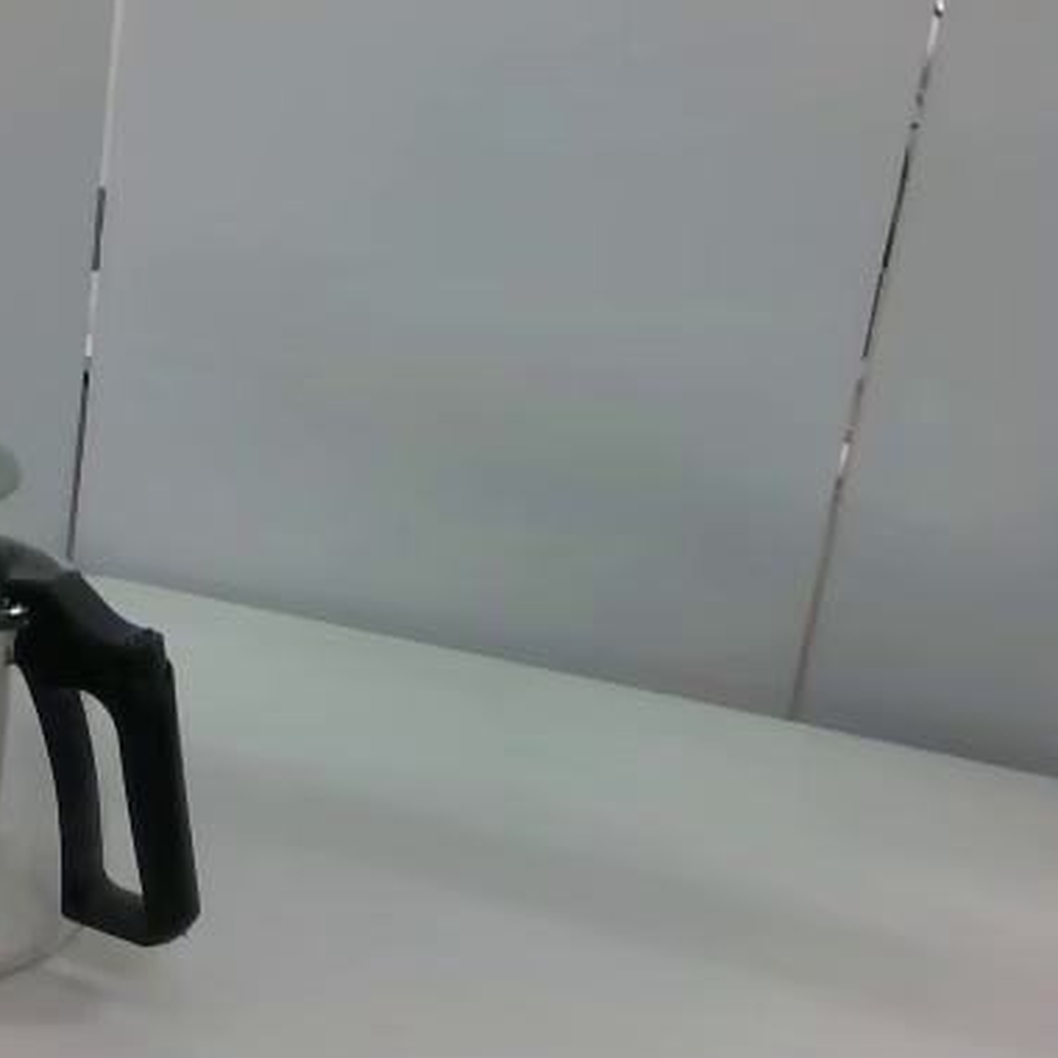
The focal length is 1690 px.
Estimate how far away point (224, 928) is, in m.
0.555
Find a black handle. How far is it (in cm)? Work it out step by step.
Location: (76, 644)
Opposite edges: (77, 572), (146, 944)
Span in the image = sqrt((146 - 77)^2 + (944 - 572)^2) = 378 px
Real span ≈ 11.1 cm
Depth = focal length * real span / span in the image = 1690 * 11.1 / 378 = 49.6 cm
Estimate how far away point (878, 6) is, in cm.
77.1
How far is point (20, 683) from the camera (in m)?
0.664
